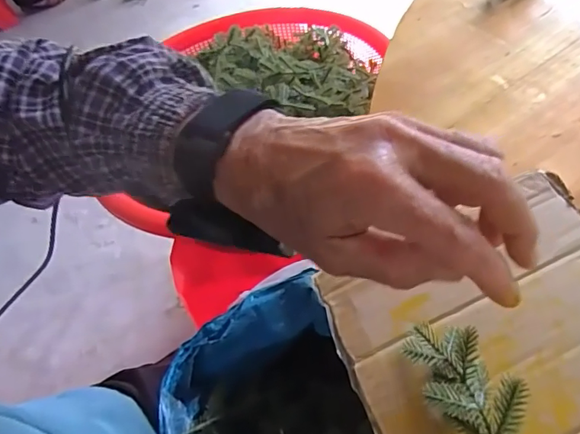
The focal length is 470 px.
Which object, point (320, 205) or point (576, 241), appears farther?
point (576, 241)

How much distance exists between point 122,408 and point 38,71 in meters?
0.31

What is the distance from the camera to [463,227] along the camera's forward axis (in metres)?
0.17

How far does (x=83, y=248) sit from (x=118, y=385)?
882mm

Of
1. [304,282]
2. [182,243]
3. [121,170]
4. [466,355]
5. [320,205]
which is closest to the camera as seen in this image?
[320,205]

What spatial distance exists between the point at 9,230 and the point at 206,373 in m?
1.20

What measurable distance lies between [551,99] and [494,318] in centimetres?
19.6

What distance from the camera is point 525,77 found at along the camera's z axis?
358 millimetres

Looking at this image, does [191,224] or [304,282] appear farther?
[304,282]

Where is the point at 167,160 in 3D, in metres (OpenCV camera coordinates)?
(-0.056, -0.028, 0.233)

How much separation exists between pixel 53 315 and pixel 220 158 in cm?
113.0

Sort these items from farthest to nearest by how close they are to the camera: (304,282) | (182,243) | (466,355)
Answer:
(182,243) > (304,282) > (466,355)

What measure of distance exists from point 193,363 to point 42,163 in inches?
7.51

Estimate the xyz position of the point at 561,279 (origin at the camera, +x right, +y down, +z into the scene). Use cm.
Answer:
(15.7, 3.7, 25.3)

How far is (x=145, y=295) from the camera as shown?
3.926 ft

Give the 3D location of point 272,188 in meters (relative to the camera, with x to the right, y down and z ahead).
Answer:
(-0.006, -0.013, 0.203)

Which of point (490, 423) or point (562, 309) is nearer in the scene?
point (490, 423)

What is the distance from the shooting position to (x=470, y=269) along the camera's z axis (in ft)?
0.58

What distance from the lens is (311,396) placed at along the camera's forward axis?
395 mm

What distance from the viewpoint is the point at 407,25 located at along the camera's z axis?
16.89 inches

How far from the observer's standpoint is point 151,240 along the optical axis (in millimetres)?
1264

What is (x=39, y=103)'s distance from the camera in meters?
0.27

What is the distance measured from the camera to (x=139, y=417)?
1.502ft
